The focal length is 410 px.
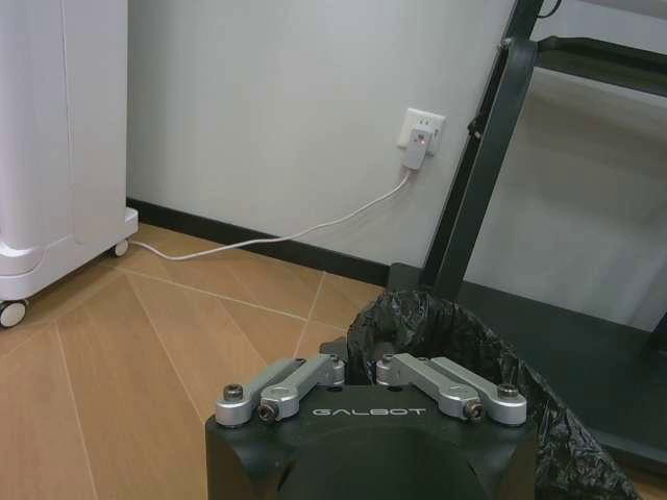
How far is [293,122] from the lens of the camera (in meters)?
0.943

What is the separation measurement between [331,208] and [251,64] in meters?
0.373

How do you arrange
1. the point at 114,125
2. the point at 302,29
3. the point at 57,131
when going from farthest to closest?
the point at 302,29 → the point at 114,125 → the point at 57,131

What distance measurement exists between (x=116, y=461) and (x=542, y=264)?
945 mm

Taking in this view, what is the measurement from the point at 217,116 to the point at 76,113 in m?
0.358

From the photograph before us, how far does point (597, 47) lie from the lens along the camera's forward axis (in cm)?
54.5

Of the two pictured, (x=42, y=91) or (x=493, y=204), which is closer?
(x=42, y=91)

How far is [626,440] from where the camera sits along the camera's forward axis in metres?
0.616

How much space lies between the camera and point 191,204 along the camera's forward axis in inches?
41.84

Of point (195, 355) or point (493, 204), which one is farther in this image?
point (493, 204)

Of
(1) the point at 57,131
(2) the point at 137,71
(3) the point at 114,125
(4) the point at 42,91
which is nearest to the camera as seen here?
(4) the point at 42,91

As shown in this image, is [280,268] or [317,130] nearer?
[317,130]

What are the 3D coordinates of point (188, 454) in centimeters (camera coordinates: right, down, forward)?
(-19.2, 26.0, 53.2)

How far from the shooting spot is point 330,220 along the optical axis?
1026mm

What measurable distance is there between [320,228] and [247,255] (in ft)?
0.666

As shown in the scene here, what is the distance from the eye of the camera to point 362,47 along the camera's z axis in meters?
0.861

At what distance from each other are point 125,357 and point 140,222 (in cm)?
53.4

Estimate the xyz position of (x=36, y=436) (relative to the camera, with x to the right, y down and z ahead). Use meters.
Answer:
(-0.373, 0.227, 0.508)

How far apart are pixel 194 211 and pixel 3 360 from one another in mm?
557

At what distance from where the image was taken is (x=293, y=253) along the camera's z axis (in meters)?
1.068

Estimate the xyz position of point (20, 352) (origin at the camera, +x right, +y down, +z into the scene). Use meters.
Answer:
(-0.479, 0.147, 0.617)

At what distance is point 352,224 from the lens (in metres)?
1.022

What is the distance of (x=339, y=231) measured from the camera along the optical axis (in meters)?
1.035
